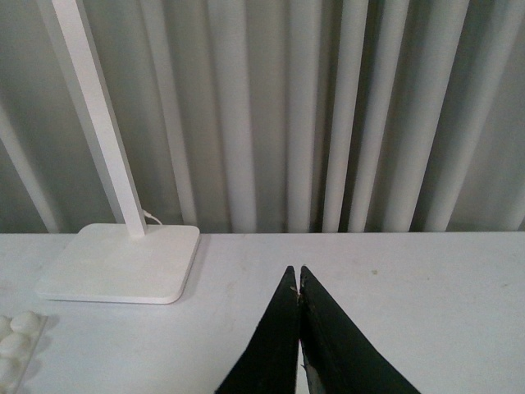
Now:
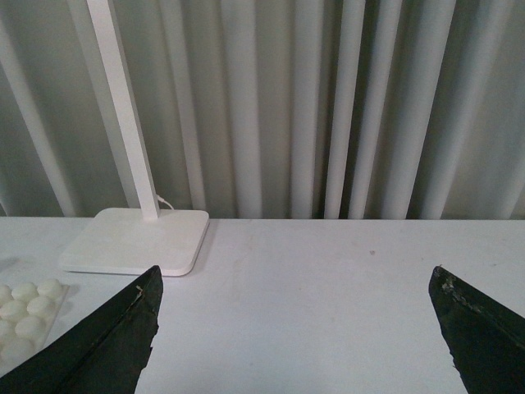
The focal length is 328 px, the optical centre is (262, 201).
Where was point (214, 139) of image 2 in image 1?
[204, 148]
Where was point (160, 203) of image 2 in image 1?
[147, 218]
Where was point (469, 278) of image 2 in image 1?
[479, 301]
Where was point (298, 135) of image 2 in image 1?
[294, 143]
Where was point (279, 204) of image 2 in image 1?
[275, 215]
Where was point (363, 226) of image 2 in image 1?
[365, 241]
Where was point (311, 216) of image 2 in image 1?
[309, 227]
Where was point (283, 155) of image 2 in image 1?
[278, 164]
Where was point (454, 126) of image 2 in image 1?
[464, 134]
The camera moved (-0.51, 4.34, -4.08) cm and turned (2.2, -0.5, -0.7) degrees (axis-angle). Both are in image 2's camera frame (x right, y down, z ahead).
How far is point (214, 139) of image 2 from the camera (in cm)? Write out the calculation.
In image 1: (204, 148)
Lens distortion: small
Corrected for the turn = (204, 148) rotated by (-2.2, 0.5, 0.7) degrees = (208, 160)
Shift in y = 160 - 139 = 21 px
Pixels from centre = 160 - 201 = -41 px
Depth = (focal length * move down - pixels from centre * move ahead) / shift = (328 * 4.34 - (-41) * (-4.08)) / 21 = (1423.52 - 167.28) / 21 = 1256.24 / 21 = 59.8 cm
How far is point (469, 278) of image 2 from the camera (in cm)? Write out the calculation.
In image 1: (479, 301)
Lens distortion: small
Corrected for the turn = (479, 301) rotated by (-2.2, 0.5, 0.7) degrees = (485, 318)
Shift in y = 318 - 278 = 40 px
Pixels from centre = 318 - 201 = 117 px
Depth = (focal length * move down - pixels from centre * move ahead) / shift = (328 * 4.34 - 117 * (-4.08)) / 40 = (1423.52 - (-477.36)) / 40 = 1900.88 / 40 = 47.5 cm
